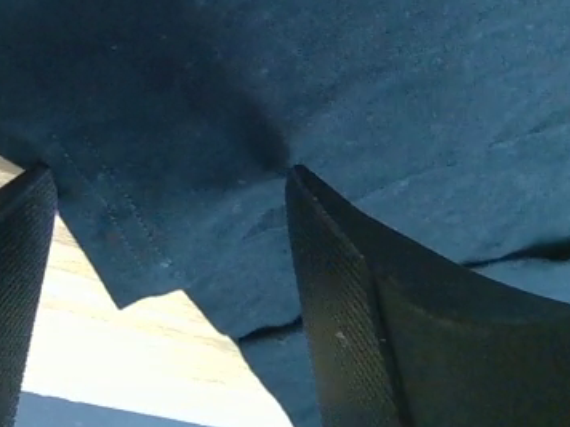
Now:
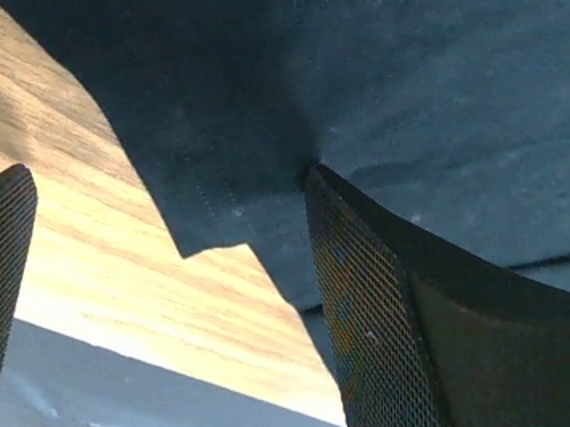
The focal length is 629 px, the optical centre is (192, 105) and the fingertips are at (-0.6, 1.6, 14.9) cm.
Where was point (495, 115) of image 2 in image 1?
[381, 153]
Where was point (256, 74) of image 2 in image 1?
[166, 140]
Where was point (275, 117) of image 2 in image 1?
[188, 175]
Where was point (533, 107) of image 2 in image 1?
[412, 143]
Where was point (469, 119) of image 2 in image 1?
[359, 158]
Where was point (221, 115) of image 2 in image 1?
[139, 178]
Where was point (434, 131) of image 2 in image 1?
[331, 172]
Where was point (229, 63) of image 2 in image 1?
[140, 132]
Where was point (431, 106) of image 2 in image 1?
[324, 151]
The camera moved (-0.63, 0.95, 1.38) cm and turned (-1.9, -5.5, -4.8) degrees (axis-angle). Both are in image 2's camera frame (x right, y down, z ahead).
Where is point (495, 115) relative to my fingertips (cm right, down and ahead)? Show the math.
Same point in image 1: (381, 153)
Lens distortion: small
Without the rotation = (381, 153) rotated by (1.9, 5.5, 4.8) degrees = (444, 152)
Shift in x = 444 - 495 = -51 px
Pixels from centre = 444 - 192 = 252 px
Depth = (focal length × move right - pixels from centre × move ahead) / shift = (629 × (-0.63) - 252 × 1.38) / (-51) = (-396.27 - 347.76) / (-51) = -744.03 / (-51) = 14.6 cm
Right of the camera = (x - centre x) × depth / focal length = (495 - 192) × 14.6 / 629 = 7.0 cm
Down from the camera = (y - centre y) × depth / focal length = (115 - 105) × 14.6 / 629 = 0.2 cm
From the fingertips = (right, down, depth) - fingertips = (7.0, 0.2, 14.6) - (-0.6, 1.6, 14.9) = (7.6, -1.4, -0.3) cm
Between the fingers? no
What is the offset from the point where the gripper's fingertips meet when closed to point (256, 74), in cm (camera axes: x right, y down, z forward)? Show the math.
Same point in image 1: (166, 140)
Lens distortion: small
Without the rotation = (166, 140) rotated by (1.9, 5.5, 4.8) degrees = (224, 119)
Shift in y = 119 - 74 = 45 px
Pixels from centre = 119 - 105 = 14 px
Depth = (focal length × move down - pixels from centre × move ahead) / shift = (629 × 0.95 - 14 × 1.38) / 45 = (597.55 - 19.32) / 45 = 578.23 / 45 = 12.8 cm
Right of the camera = (x - centre x) × depth / focal length = (256 - 192) × 12.8 / 629 = 1.3 cm
Down from the camera = (y - centre y) × depth / focal length = (74 - 105) × 12.8 / 629 = -0.6 cm
From the fingertips = (right, down, depth) - fingertips = (1.3, -0.6, 12.8) - (-0.6, 1.6, 14.9) = (1.9, -2.2, -2.1) cm
Between the fingers? no
